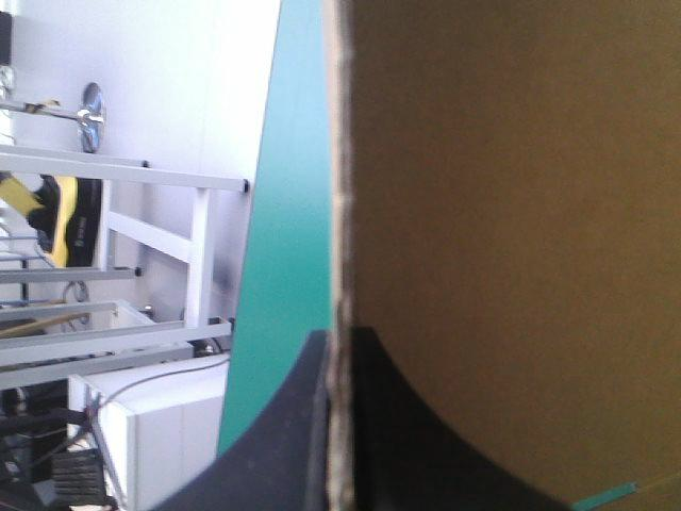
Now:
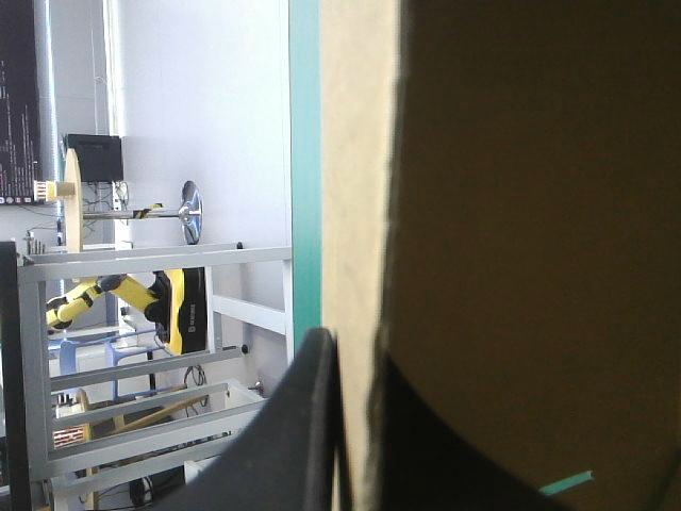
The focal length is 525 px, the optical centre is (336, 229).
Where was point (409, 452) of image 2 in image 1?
on the gripper
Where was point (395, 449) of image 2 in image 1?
on the gripper
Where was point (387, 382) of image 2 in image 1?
on the gripper
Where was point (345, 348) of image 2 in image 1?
moved
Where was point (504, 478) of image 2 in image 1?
on the gripper
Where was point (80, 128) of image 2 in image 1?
out of view
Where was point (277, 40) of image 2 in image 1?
out of view
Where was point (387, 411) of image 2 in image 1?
on the gripper
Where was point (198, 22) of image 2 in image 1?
out of view
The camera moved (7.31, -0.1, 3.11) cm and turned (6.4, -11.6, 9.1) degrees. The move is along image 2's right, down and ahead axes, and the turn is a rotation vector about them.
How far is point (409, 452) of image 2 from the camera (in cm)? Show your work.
Match in image 1: it moves with the camera, so can't triangulate
Depth by eye ≈ 7.0 cm
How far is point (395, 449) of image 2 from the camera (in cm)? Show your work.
Match in image 1: it moves with the camera, so can't triangulate
Depth by eye ≈ 7.2 cm
